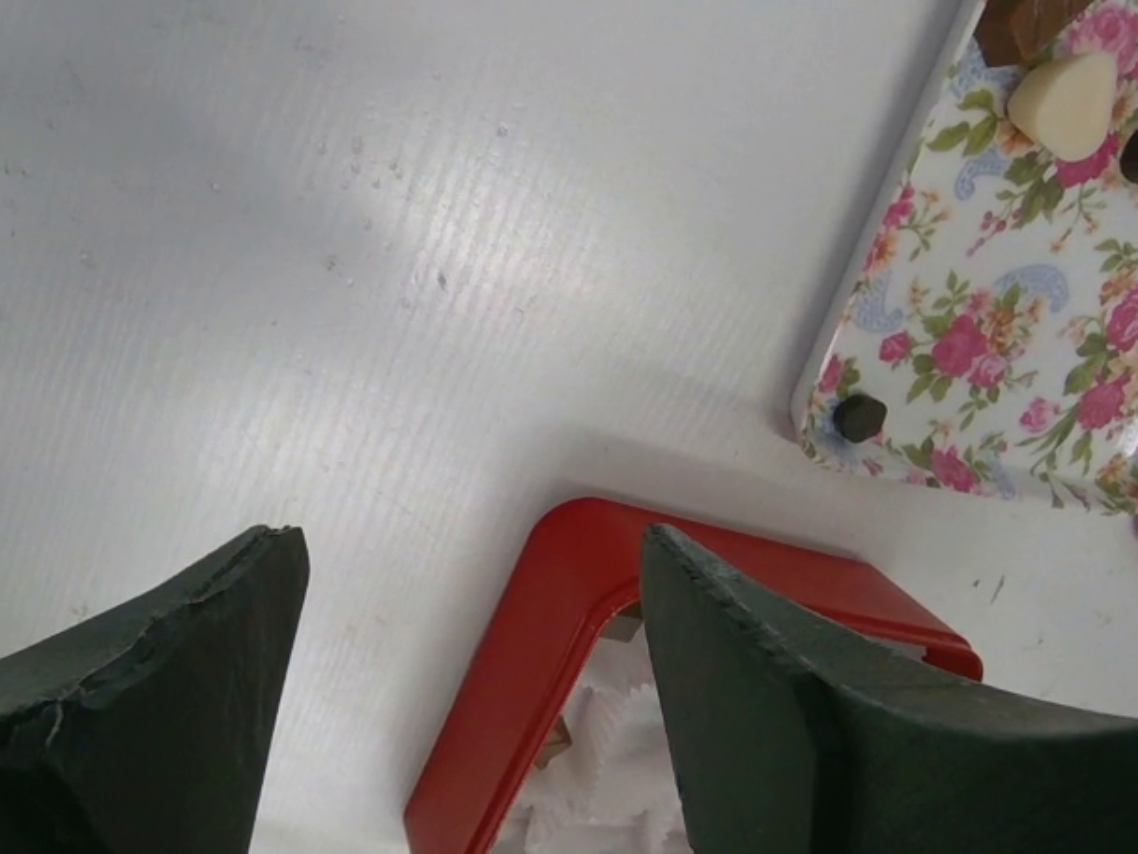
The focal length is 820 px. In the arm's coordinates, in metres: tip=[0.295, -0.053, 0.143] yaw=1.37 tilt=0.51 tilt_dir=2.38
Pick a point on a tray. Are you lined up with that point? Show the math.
Tray: at (1043, 318)
Going straight down, the gripper lands at: (360, 330)
Offset right in the image ≈ 0.270 m
Offset up in the image ≈ -0.017 m
Image right, in the arm's axes = (cos(yaw), sin(yaw)) = (cos(1.37), sin(1.37)) = (0.199, 0.980)
Image up, in the arm's axes = (-sin(yaw), cos(yaw)) = (-0.980, 0.199)
Move = offset right · image right + offset up · image up = 0.270 · (0.199, 0.980) + (-0.017) · (-0.980, 0.199) = (0.070, 0.261) m
New position = tip + move = (0.295, -0.053) + (0.070, 0.261) = (0.365, 0.208) m
Length of the move = √(0.070² + 0.261²) = 0.270 m
Lined up (within 0.02 m)? 0.270 ≥ 0.02, so no
